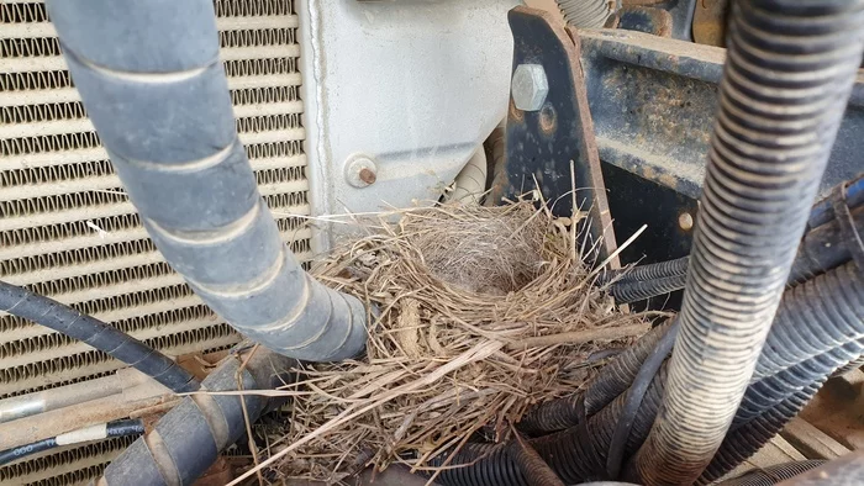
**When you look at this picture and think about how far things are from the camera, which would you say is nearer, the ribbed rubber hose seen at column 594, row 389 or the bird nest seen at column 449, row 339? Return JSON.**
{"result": "ribbed rubber hose"}

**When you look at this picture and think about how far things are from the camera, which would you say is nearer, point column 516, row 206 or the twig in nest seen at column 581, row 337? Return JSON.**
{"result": "twig in nest seen at column 581, row 337"}

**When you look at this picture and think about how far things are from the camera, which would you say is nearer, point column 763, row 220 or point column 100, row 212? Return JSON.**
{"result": "point column 763, row 220"}

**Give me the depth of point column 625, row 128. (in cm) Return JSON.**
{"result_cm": 59.6}

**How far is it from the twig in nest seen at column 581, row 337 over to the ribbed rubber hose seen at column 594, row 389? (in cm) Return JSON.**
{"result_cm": 7.8}

